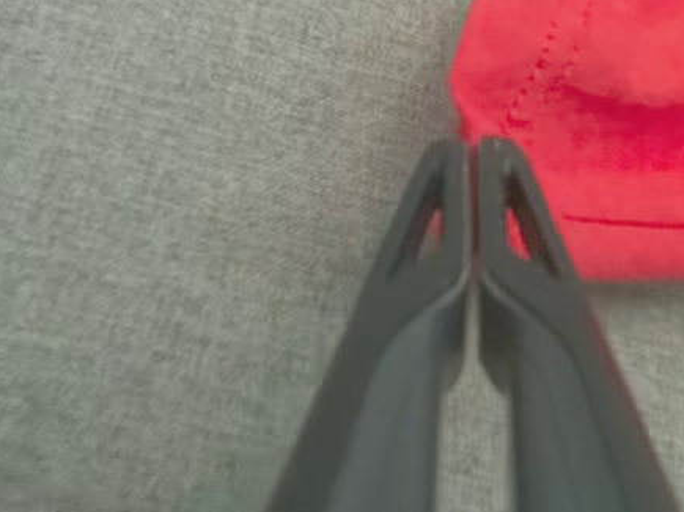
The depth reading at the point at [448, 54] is 0.142 meters.
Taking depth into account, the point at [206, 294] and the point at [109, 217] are 0.018 meters apart.
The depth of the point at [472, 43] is 0.128 meters.
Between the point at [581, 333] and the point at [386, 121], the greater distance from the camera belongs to the point at [386, 121].
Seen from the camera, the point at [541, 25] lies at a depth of 0.125 meters.
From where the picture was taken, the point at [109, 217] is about 0.119 meters away.
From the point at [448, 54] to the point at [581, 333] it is 0.081 meters.
